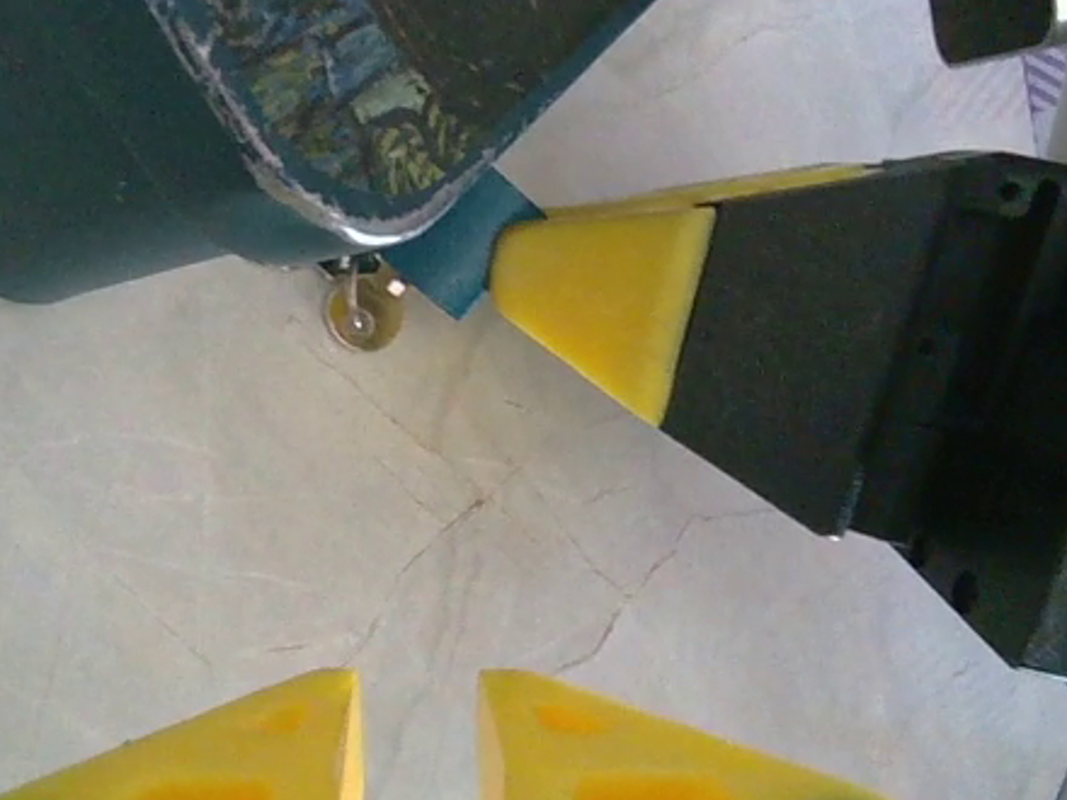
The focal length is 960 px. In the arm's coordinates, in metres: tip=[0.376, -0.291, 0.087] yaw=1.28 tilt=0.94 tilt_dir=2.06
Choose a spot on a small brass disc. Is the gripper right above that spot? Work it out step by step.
Small brass disc: at (360, 311)
Going straight down, the gripper lands at: (106, 650)
Offset right in the image ≈ 0.046 m
Offset up in the image ≈ 0.056 m
Image right, in the arm's axes = (cos(yaw), sin(yaw)) = (cos(1.28), sin(1.28)) = (0.287, 0.958)
Image up, in the arm's axes = (-sin(yaw), cos(yaw)) = (-0.958, 0.287)
Move = offset right * image right + offset up * image up = 0.046 * (0.287, 0.958) + 0.056 * (-0.958, 0.287) = (-0.040, 0.060) m
Target = tip + move = (0.376, -0.291) + (-0.040, 0.060) = (0.336, -0.231) m
Length of the move = sqrt((-0.040)^2 + 0.060^2) = 0.072 m
Lined up (within 0.02 m)? 0.072 >= 0.02, so no
